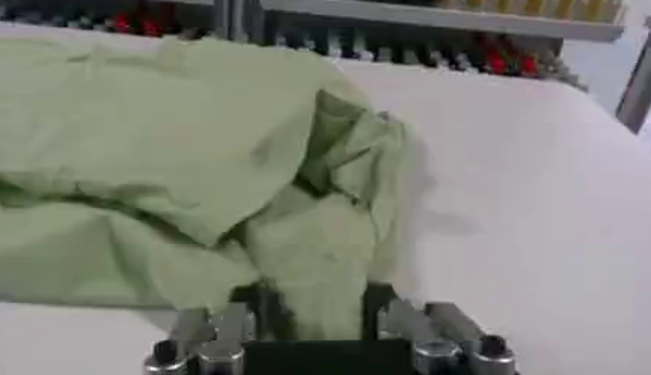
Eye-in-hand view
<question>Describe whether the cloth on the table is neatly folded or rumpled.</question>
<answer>The cloth is rumpled, with loose creases and folds.</answer>
<question>How long would a straight line from the shirt near (83,133) to the surface at (602,17) be? Measure in cm. Digits only.</question>
<answer>129.4</answer>
<question>What's the z-distance of the shirt near (83,133) from the camera? Measure in cm. Digits only.</question>
<answer>32.5</answer>
<question>Depth estimate for the surface at (85,39), please. Measure in cm. Digits only.</question>
<answer>53.9</answer>
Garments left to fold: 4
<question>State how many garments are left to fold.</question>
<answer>4 garments</answer>
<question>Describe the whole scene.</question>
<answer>A rumpled light green cloth lies on a white tabletop, with part of it between the jaws of a gripper at the bottom of the view. Behind the table are metal shelves or racks holding rows of small items, some of them red, which look blurry.</answer>
<question>Is the surface at (602,17) in excess of 160 cm from the lens?</question>
<answer>No</answer>
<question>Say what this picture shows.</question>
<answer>The picture shows a gripper at the edge of a white table with a crumpled pale green cloth on it.</answer>
